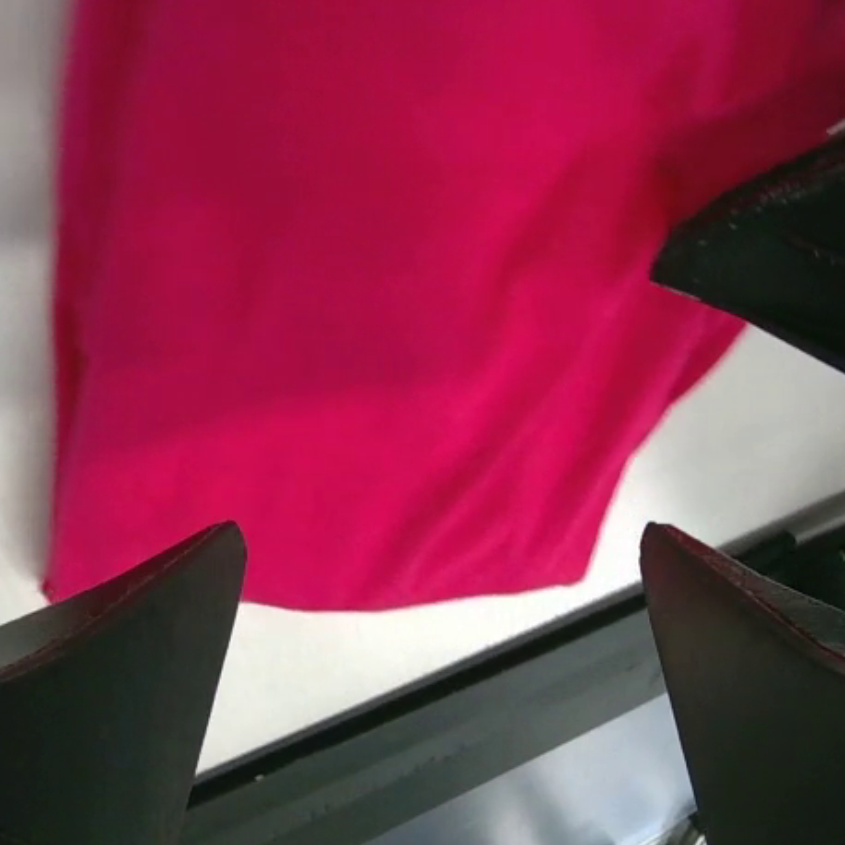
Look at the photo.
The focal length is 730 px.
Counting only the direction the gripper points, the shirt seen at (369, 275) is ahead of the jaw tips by 8cm.
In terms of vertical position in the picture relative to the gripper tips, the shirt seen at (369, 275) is further up.
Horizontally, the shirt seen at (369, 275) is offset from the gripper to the left.
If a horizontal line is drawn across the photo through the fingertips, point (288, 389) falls above it.
